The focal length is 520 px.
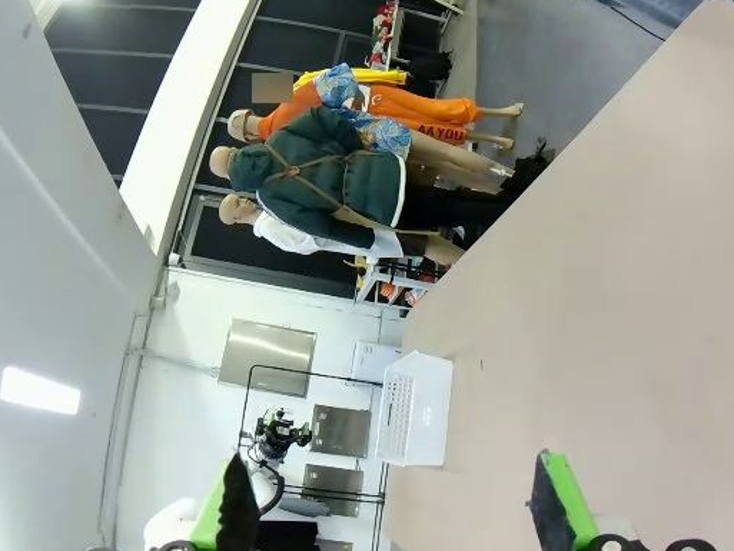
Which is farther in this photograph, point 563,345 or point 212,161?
point 212,161

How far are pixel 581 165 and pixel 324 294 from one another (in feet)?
13.715

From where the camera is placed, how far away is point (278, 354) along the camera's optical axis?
4.455 m

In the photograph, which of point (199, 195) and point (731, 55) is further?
point (199, 195)

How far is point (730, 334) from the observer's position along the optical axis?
309 millimetres

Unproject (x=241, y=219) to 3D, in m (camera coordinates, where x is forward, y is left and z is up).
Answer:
(2.745, 0.680, 0.306)

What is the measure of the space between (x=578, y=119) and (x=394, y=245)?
113.7cm

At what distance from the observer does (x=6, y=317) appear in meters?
1.990

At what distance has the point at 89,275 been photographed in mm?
2913

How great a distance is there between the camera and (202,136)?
16.219 feet

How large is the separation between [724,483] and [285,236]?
7.757 ft

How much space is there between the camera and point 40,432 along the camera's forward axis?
244.3 cm

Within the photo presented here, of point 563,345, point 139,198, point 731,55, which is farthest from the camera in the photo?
point 139,198

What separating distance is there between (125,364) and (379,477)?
2.356 meters

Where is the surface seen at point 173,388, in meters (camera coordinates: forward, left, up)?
(4.177, 1.667, -0.950)

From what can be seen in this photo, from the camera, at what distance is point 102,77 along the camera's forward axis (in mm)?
4639

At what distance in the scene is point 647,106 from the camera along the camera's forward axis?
1.491 ft

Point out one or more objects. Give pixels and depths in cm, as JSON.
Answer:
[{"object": "basket", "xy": [414, 408], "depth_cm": 88.7}]
